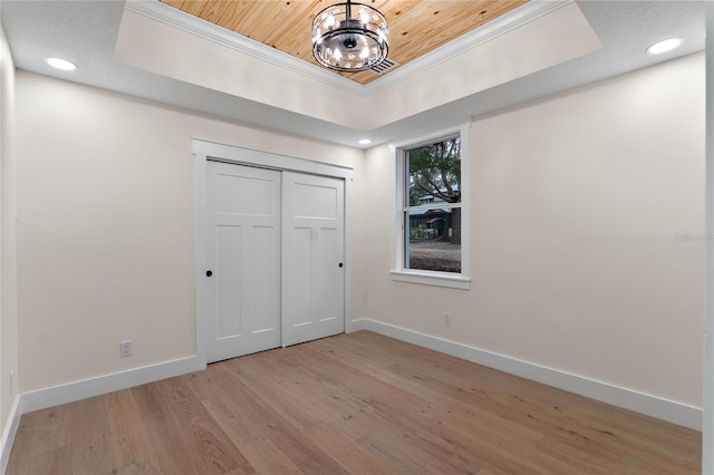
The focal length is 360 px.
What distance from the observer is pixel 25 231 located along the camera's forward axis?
8.33ft

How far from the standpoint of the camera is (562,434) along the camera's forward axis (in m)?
2.26

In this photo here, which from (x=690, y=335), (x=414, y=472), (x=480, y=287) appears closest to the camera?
(x=414, y=472)

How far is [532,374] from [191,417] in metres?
2.73

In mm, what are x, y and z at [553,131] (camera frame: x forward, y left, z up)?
(2988, -1646, 890)

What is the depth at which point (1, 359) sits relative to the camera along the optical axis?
1.99 meters

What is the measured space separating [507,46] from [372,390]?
9.62 ft

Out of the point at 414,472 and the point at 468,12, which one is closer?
the point at 414,472

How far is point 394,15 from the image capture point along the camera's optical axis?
2682 millimetres

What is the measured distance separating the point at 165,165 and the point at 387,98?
7.43 ft

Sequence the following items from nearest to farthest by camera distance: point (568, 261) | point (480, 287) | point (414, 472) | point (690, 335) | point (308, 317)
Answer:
point (414, 472) < point (690, 335) < point (568, 261) < point (480, 287) < point (308, 317)

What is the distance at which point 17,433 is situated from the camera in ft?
7.43

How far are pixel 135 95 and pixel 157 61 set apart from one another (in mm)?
514

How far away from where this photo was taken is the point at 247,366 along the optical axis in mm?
3381

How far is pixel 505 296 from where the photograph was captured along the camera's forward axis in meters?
3.29

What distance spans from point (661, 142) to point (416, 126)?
206 centimetres

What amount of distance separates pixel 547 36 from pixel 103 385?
4259 mm

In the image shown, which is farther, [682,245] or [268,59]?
[268,59]

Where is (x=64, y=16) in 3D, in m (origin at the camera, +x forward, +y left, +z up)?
(1.96, 1.61, 1.21)

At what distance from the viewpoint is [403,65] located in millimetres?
3488

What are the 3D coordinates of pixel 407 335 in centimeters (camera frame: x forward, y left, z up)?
(413, -59, -113)

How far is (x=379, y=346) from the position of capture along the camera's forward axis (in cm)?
400
